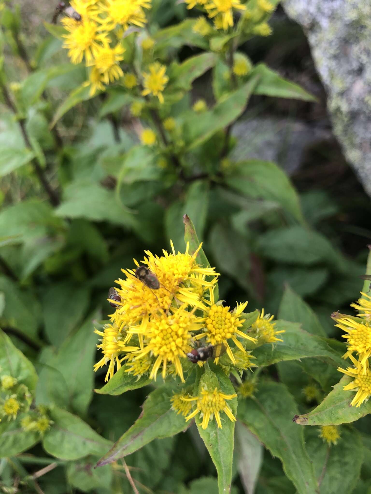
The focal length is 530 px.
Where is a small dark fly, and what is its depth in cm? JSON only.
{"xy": [207, 353], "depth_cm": 11.5}
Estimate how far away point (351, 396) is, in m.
0.122
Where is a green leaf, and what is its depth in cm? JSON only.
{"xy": [148, 426], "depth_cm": 12.5}
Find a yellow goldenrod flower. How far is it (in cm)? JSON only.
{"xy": [224, 325], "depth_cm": 12.0}
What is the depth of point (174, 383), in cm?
13.6
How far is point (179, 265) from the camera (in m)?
0.121
